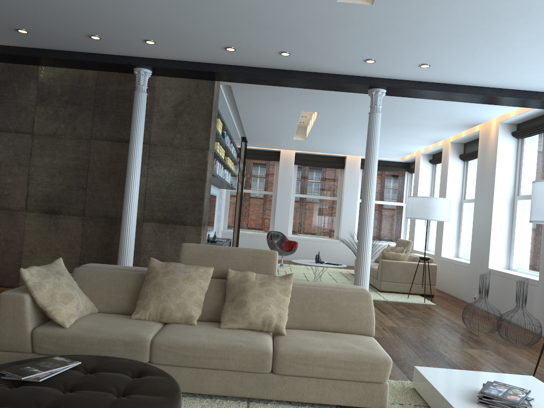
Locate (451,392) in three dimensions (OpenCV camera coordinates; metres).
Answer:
(1.16, 1.22, 3.04)

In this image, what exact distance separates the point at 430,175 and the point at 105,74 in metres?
8.03

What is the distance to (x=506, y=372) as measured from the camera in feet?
13.8

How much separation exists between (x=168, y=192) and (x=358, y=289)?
125 inches

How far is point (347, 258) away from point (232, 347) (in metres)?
10.1

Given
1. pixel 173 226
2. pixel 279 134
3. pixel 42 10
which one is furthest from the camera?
pixel 279 134

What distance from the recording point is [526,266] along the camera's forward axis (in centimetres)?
698

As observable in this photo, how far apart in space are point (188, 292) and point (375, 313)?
3739 millimetres

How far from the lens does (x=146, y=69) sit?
5.83 m

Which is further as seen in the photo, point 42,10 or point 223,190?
point 223,190

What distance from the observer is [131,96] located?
613 centimetres

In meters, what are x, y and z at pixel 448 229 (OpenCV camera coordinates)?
(3.56, 0.51, 9.52)

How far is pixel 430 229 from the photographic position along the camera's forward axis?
1125 cm

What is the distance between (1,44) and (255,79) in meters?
3.09

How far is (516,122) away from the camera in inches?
291

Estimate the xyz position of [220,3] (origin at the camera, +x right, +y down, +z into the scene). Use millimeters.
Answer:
(-439, -1717, 4034)

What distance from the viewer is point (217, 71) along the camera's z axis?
571 cm

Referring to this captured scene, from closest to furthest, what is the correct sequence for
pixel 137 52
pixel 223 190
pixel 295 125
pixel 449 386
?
pixel 449 386 < pixel 137 52 < pixel 295 125 < pixel 223 190

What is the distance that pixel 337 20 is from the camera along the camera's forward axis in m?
4.19

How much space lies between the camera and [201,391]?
3021 millimetres

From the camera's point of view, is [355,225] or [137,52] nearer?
[137,52]

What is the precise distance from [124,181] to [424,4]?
412cm

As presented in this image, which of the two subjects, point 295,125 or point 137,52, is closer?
point 137,52
